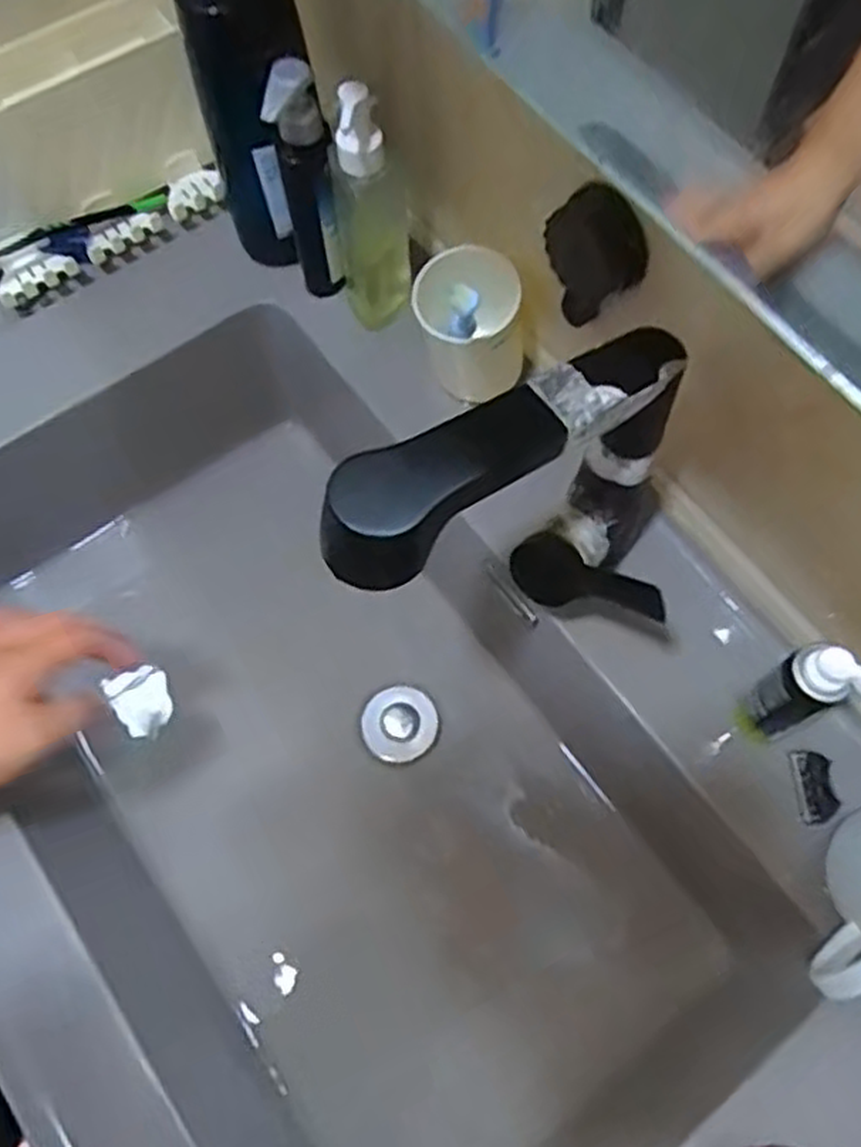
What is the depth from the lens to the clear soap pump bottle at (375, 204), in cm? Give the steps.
Edges: (355, 79), (383, 327)
Real size across the view: about 16.4 cm
Apparent size = sqrt((383 - 355)^2 + (327 - 79)^2) = 250 px
Focal length: about 830 px
Depth = focal length * real size / apparent size = 830 * 16.4 / 250 = 54.4 cm
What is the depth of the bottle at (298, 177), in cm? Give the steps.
Edges: (276, 59), (338, 291)
Real size across the view: about 15.9 cm
Apparent size = sqrt((338 - 276)^2 + (291 - 59)^2) = 240 px
Depth = focal length * real size / apparent size = 830 * 15.9 / 240 = 55.0 cm
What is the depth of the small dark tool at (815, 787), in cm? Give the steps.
Edges: (807, 749), (822, 825)
Real size across the view: about 4.6 cm
Apparent size = sqrt((822 - 807)^2 + (825 - 749)^2) = 77 px
Depth = focal length * real size / apparent size = 830 * 4.6 / 77 = 49.6 cm
